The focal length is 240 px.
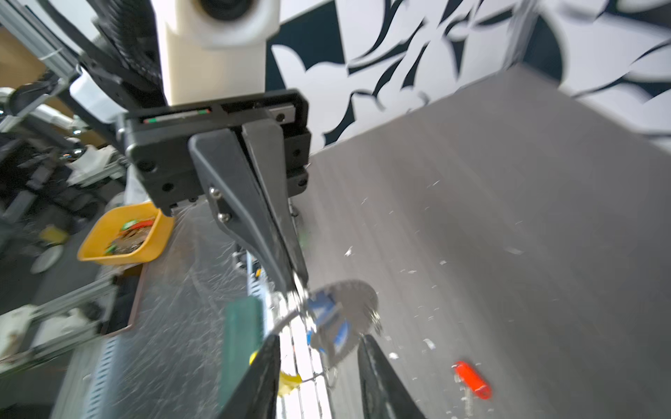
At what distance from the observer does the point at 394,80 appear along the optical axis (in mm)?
670

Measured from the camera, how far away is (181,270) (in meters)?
0.597

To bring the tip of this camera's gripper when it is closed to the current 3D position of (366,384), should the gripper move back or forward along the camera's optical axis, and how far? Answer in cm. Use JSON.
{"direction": "back", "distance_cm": 1.9}

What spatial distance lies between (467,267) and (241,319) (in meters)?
0.429

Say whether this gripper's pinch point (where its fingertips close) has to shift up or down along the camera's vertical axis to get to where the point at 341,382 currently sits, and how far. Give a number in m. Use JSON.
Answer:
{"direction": "down", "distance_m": 0.209}

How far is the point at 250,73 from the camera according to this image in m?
0.126

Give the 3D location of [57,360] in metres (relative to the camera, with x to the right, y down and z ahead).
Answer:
(-0.630, 0.334, 0.563)

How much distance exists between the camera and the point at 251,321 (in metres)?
0.450

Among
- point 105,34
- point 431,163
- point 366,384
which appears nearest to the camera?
point 366,384

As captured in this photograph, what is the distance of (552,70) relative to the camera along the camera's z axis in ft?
1.985

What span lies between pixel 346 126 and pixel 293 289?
706mm

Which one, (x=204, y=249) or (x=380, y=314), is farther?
(x=204, y=249)

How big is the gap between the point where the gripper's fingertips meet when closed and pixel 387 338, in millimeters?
356

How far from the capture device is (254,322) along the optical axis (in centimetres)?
44.9

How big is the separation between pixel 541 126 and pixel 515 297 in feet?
1.271

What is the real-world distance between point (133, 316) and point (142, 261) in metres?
0.133

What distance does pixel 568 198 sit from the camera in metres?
0.432

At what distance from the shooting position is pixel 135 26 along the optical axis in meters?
0.134

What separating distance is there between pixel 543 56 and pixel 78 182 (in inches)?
65.67

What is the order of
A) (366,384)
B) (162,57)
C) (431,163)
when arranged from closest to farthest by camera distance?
(366,384), (162,57), (431,163)

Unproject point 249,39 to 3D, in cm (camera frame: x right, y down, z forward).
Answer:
(-2.7, -6.1, 8.9)

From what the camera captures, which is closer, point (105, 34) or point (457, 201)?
point (105, 34)

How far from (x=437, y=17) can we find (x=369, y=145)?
1.063 feet

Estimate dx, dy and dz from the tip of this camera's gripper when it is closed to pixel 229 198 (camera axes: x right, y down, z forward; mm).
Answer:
(-42, -57, 16)

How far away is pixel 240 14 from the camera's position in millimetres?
84

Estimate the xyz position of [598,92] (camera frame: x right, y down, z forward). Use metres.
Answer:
(0.628, -0.253, 0.531)

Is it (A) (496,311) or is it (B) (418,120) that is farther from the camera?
(B) (418,120)
